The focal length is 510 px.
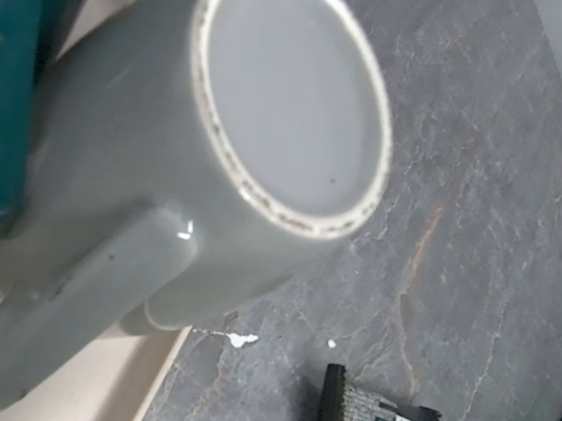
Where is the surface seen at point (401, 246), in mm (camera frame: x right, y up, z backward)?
(62, -20, -306)

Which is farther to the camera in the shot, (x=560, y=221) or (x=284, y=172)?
(x=560, y=221)

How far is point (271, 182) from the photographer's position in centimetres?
9.4

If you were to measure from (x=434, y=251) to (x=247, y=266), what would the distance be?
246 millimetres

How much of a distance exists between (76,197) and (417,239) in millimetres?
248

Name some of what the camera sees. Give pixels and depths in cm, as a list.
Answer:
- glossy grey ceramic mug (220, 140): 8.7 cm

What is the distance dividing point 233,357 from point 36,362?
0.385ft

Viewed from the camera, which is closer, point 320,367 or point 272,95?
point 272,95

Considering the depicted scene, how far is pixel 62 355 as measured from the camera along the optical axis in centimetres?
10.0

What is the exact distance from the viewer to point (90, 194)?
9.7 centimetres

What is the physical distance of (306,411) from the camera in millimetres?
231

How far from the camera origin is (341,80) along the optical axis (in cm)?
11.6

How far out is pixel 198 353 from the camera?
19.7 cm

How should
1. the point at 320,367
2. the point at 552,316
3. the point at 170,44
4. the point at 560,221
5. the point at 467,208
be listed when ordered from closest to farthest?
the point at 170,44
the point at 320,367
the point at 467,208
the point at 552,316
the point at 560,221

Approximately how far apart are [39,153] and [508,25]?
0.429 m

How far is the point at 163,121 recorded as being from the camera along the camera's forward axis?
3.44 inches

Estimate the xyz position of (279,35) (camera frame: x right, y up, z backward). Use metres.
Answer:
(-0.002, 0.031, -0.106)

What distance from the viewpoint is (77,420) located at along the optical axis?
15.4cm
